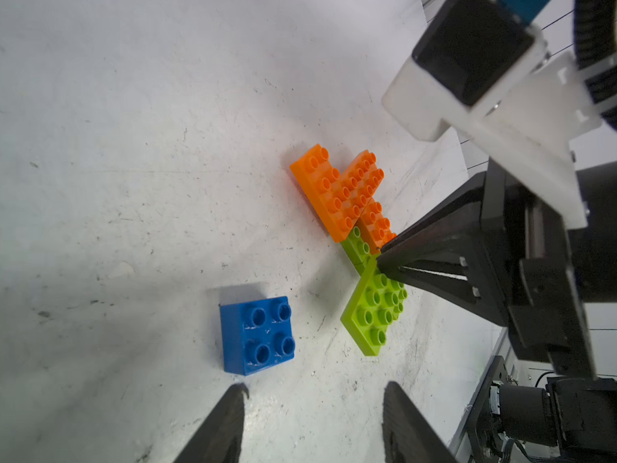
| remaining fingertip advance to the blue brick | 0.038 m. |
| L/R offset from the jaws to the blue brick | Left 0.020 m. |
